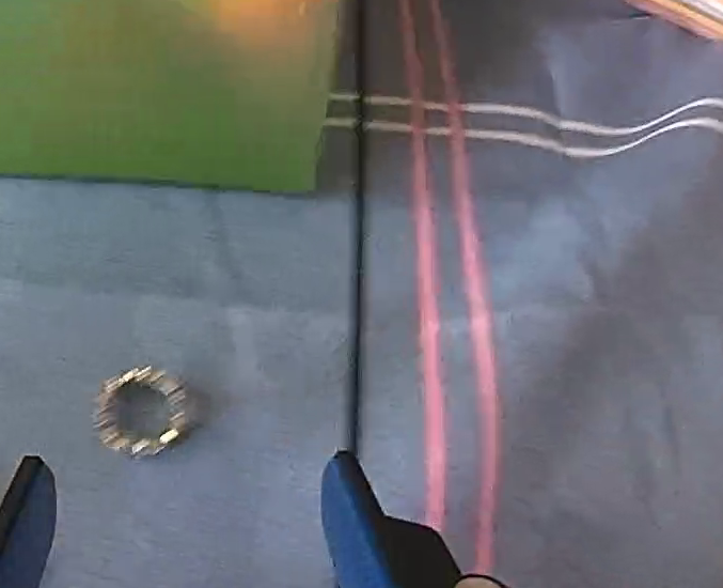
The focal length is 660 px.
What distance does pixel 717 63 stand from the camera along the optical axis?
0.912ft

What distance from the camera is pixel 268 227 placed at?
19.1 cm

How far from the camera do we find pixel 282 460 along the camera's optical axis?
0.504 feet

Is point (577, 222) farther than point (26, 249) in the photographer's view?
Yes

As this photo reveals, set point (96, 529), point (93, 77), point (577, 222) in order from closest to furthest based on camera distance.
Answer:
point (96, 529) → point (93, 77) → point (577, 222)

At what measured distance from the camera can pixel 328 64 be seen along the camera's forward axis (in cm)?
15.9

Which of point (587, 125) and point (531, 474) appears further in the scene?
point (587, 125)

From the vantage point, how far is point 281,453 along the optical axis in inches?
6.09

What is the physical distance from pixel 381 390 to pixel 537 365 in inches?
1.81

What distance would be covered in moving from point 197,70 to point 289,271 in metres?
0.061

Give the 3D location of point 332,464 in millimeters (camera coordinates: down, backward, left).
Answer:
(30, -115, 4)

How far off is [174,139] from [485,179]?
10.3cm

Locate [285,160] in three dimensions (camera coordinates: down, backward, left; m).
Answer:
(-0.038, -0.186, 0.021)

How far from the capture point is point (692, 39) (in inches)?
11.59

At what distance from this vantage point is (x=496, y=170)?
0.726ft

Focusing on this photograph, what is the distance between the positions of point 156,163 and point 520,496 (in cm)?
13.8

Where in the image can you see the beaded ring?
(146,412)

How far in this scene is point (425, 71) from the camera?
245 millimetres
